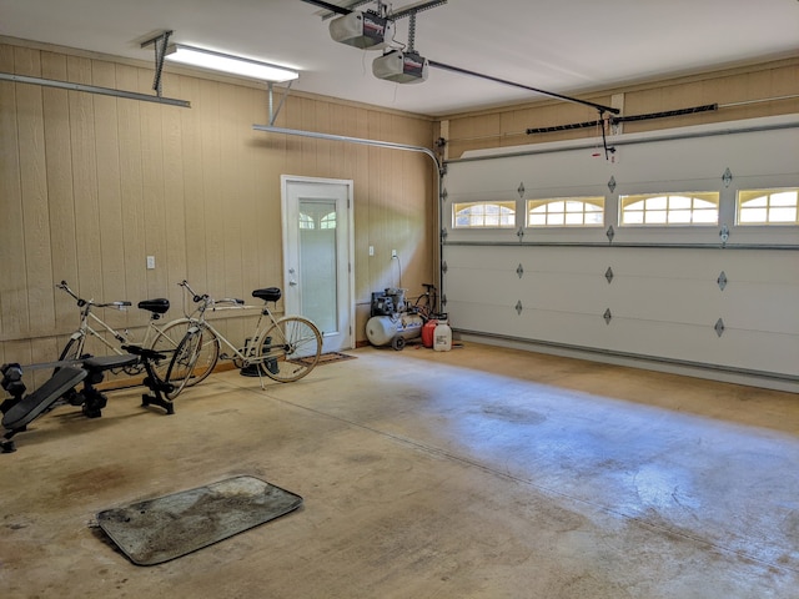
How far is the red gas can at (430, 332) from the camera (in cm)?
753.1
